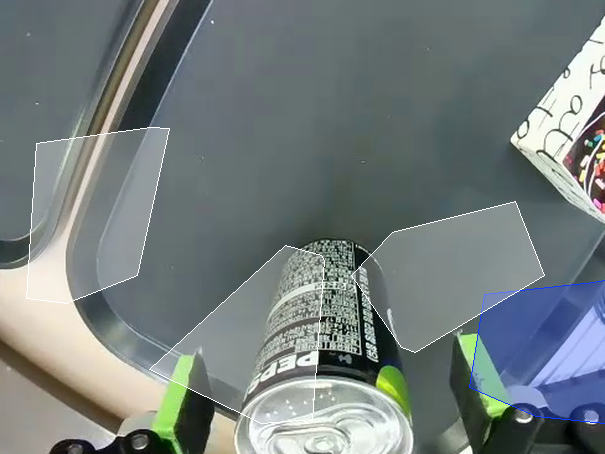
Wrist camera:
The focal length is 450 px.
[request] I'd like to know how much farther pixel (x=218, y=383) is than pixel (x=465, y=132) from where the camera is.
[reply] Estimated 53 millimetres.
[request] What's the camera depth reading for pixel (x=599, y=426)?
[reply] Close to 78 millimetres.
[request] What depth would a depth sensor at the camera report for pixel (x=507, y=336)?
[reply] Roughly 233 millimetres from the viewpoint.
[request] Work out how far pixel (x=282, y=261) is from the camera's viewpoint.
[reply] About 225 millimetres from the camera.
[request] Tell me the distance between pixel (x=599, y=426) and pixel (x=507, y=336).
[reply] 164 millimetres
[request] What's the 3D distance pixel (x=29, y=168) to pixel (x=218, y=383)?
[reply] 166 millimetres
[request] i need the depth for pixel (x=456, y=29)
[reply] Its depth is about 184 millimetres.
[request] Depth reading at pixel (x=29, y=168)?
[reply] It's roughly 217 millimetres from the lens.
